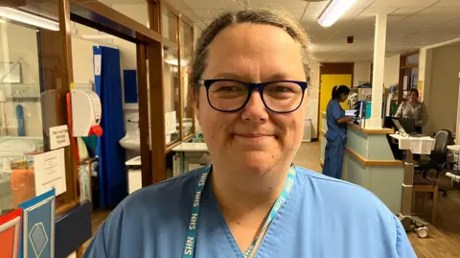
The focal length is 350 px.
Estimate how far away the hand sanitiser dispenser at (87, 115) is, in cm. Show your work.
Opposite edges: (84, 89), (86, 136)
Actual size ~ 20.5 cm
Size in the image = sqrt((86 - 84)**2 + (136 - 89)**2) = 47 px
Depth = focal length * actual size / size in the image = 350 * 20.5 / 47 = 152.7 cm
